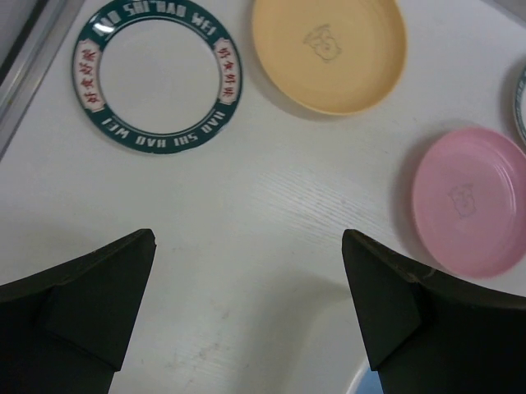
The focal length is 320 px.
Which side border of the image, right or left, has more space between it and the pink plate at pixel (470, 185)? -> Left
If the pink plate at pixel (470, 185) is the target, which direction of camera turn would correct the aim, left or right? -> Right
Which half of the photo could be discarded by mistake without losing the metal strip at pixel (22, 81), left or right? -> Right
